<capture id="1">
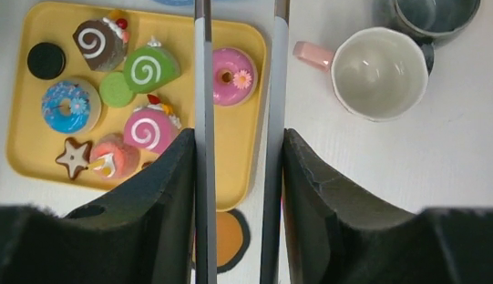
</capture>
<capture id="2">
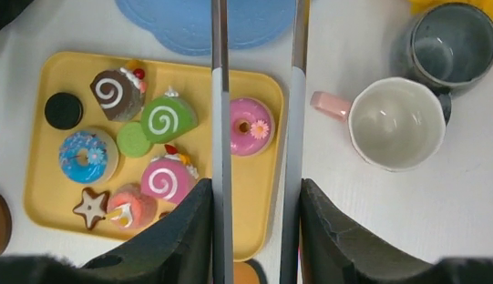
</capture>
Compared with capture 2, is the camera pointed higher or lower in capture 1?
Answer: Lower
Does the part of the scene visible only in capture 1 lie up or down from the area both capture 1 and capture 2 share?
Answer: Down
